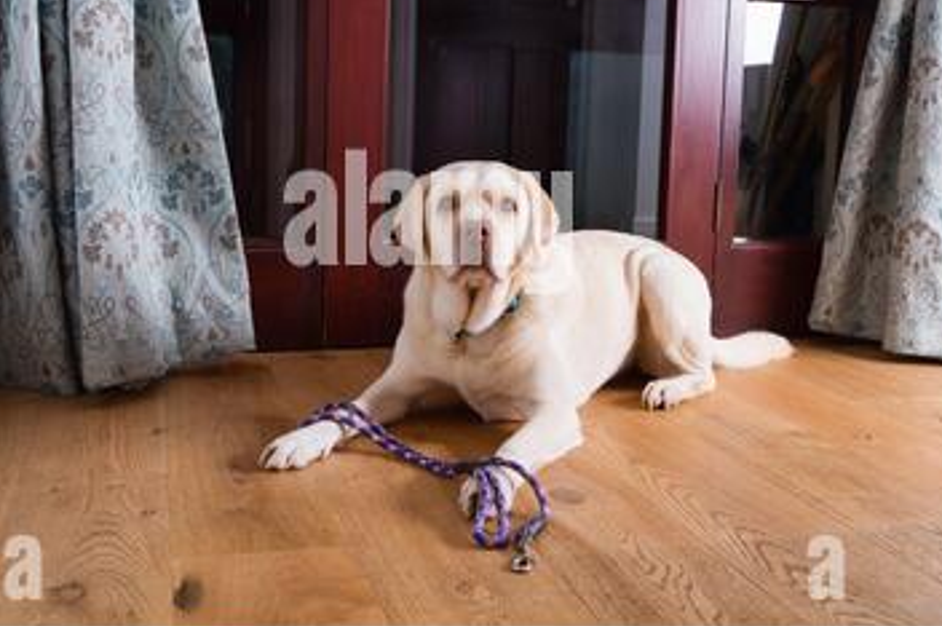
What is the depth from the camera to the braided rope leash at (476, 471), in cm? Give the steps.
Edges: (313, 413), (534, 566)
Actual size across the view: about 32.1 cm
Size in the image = sqrt((534 - 313)^2 + (566 - 413)^2) = 269 px
Focal length: about 970 px
Distance = focal length * actual size / size in the image = 970 * 32.1 / 269 = 115.8 cm
